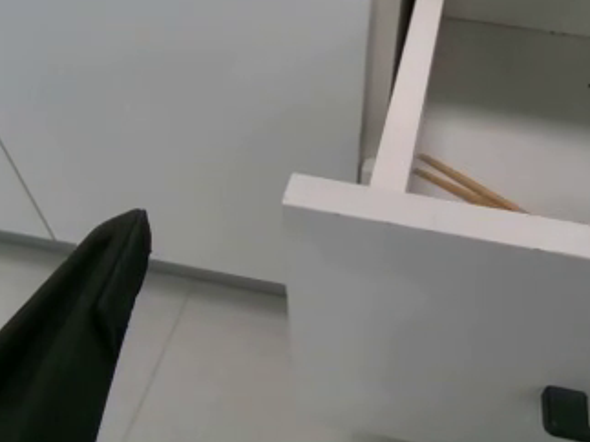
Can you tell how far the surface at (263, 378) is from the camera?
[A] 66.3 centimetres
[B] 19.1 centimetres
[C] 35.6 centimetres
A
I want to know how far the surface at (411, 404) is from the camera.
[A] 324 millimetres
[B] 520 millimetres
A
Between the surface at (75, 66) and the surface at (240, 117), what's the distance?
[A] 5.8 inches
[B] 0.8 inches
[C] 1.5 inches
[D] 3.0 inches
A
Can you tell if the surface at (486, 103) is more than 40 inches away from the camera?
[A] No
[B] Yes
A
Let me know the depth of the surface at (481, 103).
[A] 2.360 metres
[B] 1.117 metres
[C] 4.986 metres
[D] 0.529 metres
D
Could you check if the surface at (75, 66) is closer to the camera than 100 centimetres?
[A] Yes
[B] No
A
